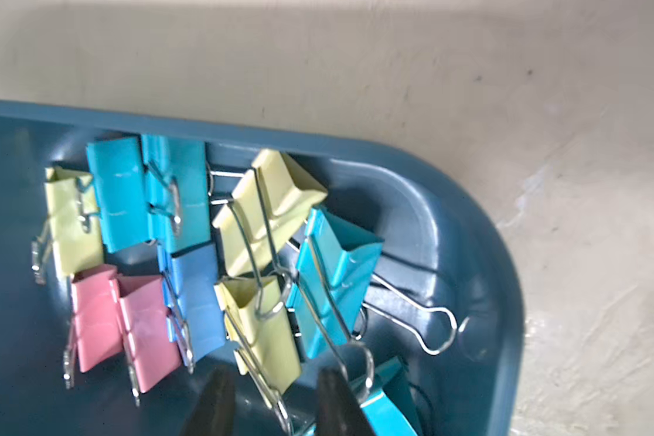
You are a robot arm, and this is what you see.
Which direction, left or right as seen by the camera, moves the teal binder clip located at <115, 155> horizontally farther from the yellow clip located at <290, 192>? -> Left.
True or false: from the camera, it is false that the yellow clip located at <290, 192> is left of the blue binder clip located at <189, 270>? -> True.
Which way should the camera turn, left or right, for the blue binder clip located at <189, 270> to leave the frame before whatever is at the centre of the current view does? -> Right.
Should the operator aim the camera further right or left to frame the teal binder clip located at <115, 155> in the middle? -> Left.
